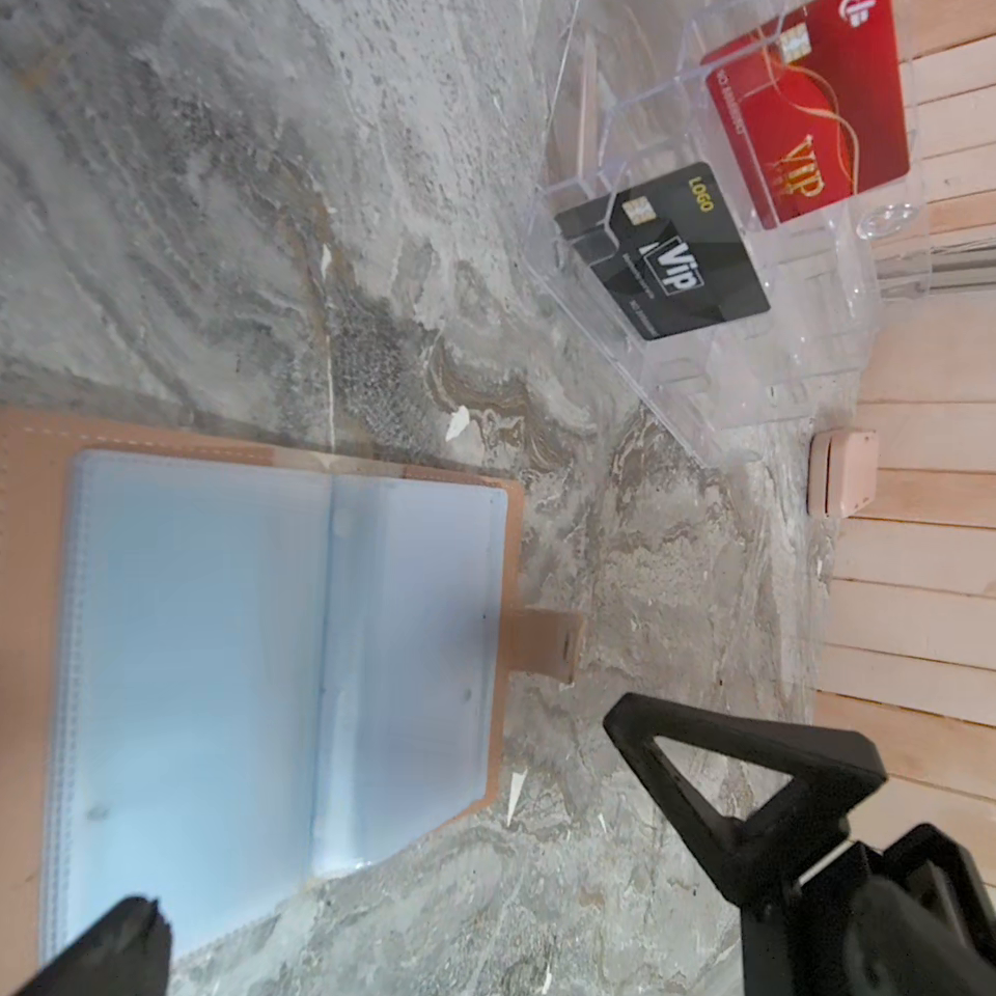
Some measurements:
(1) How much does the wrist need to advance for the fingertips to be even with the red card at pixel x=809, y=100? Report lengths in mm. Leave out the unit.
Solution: 204
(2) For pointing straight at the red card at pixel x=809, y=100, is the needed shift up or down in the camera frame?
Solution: up
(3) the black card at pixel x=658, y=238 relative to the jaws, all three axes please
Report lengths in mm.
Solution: right: 53, up: 61 and forward: 199
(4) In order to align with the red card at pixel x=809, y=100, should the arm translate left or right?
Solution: right
